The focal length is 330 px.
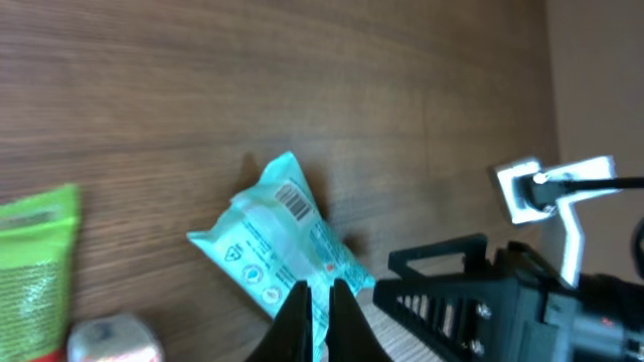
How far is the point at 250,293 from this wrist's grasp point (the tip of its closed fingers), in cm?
12.2

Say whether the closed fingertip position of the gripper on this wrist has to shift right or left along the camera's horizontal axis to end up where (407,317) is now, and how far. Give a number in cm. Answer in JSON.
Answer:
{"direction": "right", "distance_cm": 5.2}

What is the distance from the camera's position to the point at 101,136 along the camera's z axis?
0.564ft

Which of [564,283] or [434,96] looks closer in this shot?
[564,283]

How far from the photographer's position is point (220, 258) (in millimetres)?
194

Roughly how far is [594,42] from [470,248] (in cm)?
59.3

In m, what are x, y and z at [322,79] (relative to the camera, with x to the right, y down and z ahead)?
(0.000, -0.084, 0.269)

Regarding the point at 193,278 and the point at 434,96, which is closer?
the point at 193,278

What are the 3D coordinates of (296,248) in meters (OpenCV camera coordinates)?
(-0.017, 0.042, 0.206)

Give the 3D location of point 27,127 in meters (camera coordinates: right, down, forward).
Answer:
(-0.140, -0.026, 0.154)

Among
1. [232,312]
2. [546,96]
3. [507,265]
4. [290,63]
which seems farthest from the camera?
[546,96]

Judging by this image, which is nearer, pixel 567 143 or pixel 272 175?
pixel 272 175

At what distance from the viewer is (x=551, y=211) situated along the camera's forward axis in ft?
0.621

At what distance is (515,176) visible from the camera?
195mm

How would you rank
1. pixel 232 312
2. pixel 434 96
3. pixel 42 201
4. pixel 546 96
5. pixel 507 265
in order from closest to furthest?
pixel 42 201
pixel 507 265
pixel 232 312
pixel 434 96
pixel 546 96

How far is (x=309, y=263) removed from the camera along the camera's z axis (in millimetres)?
212

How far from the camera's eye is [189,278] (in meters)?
0.197

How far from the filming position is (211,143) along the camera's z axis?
0.209m

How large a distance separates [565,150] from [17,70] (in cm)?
79.5

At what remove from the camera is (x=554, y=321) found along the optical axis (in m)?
0.165

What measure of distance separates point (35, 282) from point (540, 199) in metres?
0.257

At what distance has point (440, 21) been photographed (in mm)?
389

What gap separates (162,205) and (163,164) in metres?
0.024

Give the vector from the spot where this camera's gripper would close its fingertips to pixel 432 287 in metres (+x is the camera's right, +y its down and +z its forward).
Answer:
(0.065, 0.027, 0.094)

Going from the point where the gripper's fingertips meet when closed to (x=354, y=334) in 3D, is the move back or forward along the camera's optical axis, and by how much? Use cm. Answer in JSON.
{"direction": "back", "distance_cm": 3.2}

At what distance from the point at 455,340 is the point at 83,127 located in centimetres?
23.5

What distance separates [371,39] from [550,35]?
21.11 inches
